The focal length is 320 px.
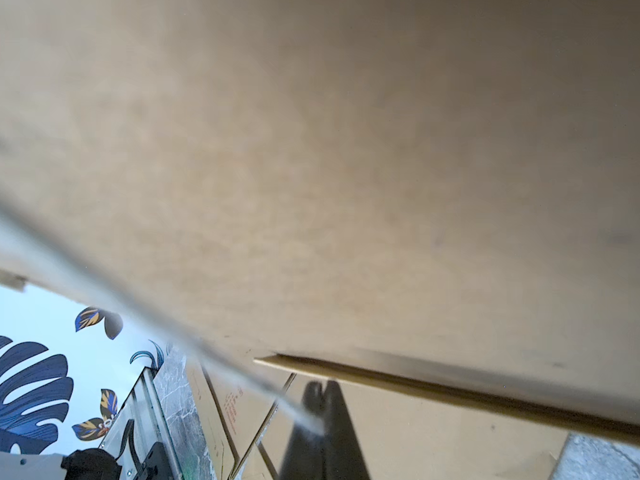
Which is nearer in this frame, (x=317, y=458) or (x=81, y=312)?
(x=317, y=458)

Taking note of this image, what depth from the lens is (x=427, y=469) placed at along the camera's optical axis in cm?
26.1

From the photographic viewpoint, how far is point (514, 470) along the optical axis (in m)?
0.224

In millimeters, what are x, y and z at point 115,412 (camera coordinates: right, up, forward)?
(-409, -319, 667)

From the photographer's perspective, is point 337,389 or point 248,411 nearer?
point 337,389

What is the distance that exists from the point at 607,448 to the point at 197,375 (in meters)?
0.512

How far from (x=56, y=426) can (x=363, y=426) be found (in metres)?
0.617

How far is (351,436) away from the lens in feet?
0.243

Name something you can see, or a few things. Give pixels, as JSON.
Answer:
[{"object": "thin string", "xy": [297, 410]}]

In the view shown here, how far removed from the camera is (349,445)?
72 millimetres

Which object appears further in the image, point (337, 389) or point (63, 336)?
point (63, 336)

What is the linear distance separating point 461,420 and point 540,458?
0.179ft

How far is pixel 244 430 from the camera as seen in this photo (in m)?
0.409

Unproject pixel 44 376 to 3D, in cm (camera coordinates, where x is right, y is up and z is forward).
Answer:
(-48.6, -22.2, 58.7)

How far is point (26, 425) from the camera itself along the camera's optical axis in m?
0.582

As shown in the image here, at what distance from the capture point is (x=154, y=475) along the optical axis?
1.571 ft

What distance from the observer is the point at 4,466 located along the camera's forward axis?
0.322 m

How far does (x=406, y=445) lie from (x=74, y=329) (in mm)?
618
